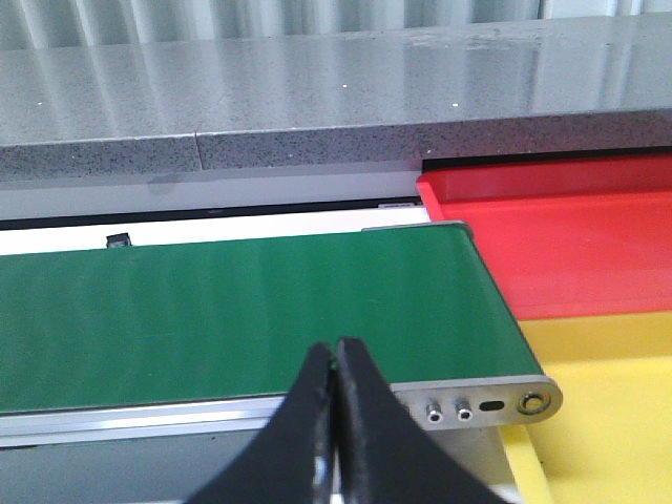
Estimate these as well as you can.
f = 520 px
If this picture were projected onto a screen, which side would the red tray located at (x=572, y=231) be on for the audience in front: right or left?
Right.
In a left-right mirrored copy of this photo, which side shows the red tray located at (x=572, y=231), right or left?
Left.
